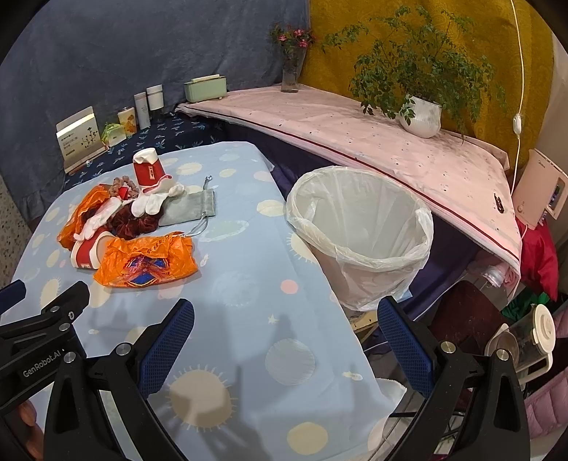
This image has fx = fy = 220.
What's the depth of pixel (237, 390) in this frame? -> ~167 millimetres
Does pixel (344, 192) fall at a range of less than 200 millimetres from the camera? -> no
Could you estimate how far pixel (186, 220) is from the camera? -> ~329 millimetres
